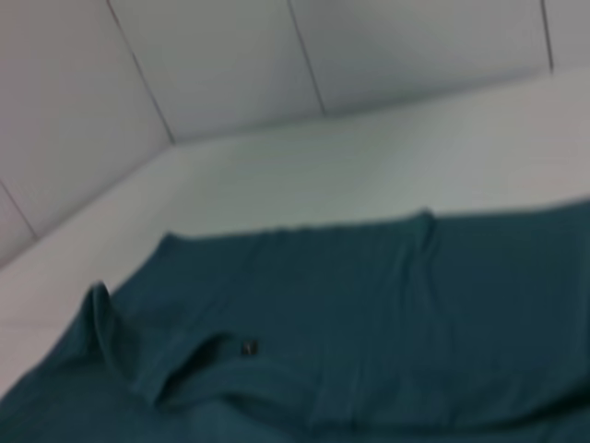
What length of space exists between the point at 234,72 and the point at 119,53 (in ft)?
0.83

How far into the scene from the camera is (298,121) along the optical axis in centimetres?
108.8

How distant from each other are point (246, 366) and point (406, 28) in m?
0.65

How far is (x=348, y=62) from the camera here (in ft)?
3.20

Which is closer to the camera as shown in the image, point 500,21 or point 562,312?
point 562,312

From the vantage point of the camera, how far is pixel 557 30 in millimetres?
823

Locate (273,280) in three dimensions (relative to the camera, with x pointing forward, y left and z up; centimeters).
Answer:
(57.9, 2.8, -5.8)

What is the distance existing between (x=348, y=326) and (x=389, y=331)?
1.51 inches

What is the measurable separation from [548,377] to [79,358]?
1.442 ft

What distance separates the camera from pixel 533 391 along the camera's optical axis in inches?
13.60

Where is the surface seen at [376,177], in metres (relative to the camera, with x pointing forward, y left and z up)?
(0.725, -0.099, 0.060)

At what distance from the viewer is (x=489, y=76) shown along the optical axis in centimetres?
89.5

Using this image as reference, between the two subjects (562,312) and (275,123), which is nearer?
(562,312)

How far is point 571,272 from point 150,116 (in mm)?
978

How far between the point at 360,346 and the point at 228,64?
2.549ft

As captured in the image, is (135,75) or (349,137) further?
(135,75)

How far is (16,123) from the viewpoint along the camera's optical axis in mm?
959

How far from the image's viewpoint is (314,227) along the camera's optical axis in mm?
654

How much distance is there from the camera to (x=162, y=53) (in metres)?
1.13

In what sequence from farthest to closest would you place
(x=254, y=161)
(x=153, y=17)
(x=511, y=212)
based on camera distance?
(x=153, y=17)
(x=254, y=161)
(x=511, y=212)

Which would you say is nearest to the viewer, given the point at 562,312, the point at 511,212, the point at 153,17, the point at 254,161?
the point at 562,312

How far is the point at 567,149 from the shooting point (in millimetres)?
615

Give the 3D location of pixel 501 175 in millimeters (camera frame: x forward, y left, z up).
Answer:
(613, -220, 53)
